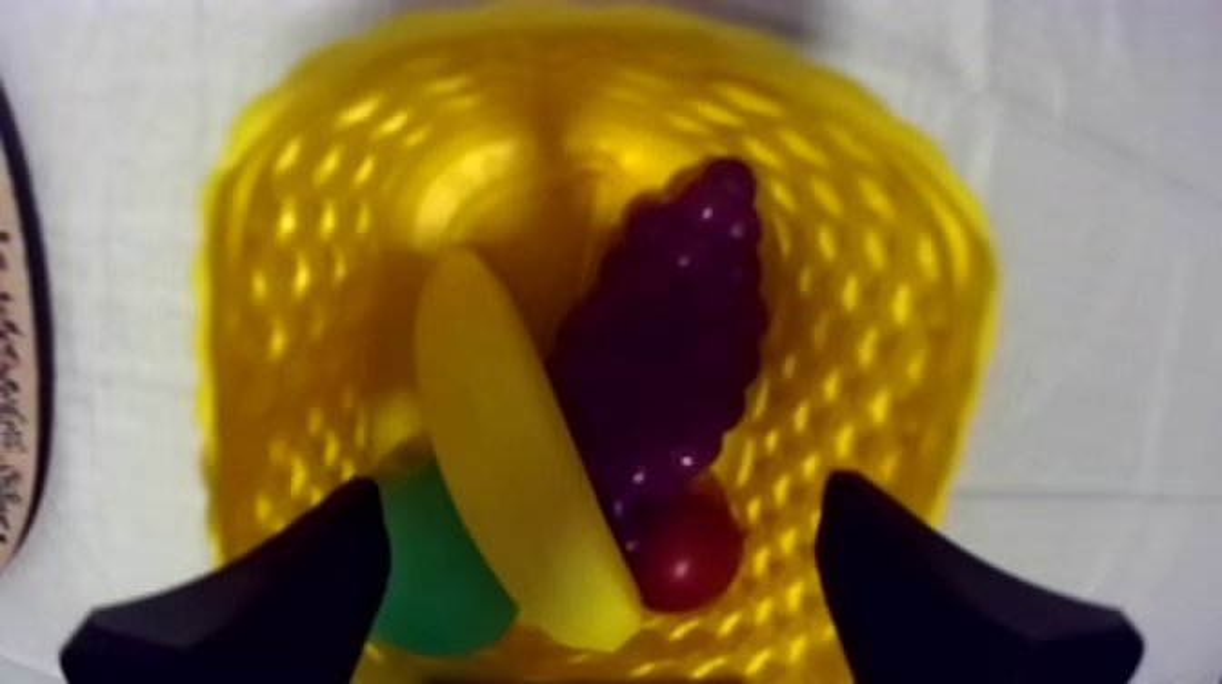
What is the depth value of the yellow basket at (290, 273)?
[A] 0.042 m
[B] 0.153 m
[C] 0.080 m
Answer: B
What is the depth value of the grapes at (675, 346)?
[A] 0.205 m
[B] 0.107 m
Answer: A
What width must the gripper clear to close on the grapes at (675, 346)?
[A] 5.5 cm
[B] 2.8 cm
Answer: A
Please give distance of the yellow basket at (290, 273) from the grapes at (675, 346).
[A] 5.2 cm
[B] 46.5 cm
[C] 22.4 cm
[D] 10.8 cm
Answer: D
